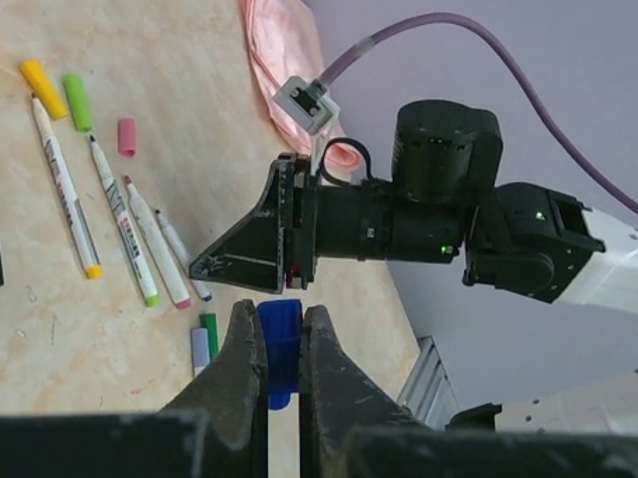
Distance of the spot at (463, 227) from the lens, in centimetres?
I'd say 40.1 centimetres.

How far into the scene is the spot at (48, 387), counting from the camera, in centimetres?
Somewhere near 31.1 centimetres.

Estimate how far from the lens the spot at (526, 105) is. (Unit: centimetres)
Roughly 81.0 centimetres from the viewpoint.

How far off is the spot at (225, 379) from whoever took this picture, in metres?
It's 0.092 metres away.

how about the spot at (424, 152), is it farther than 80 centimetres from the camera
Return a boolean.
False

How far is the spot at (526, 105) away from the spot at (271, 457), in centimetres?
Approximately 83.1 centimetres.

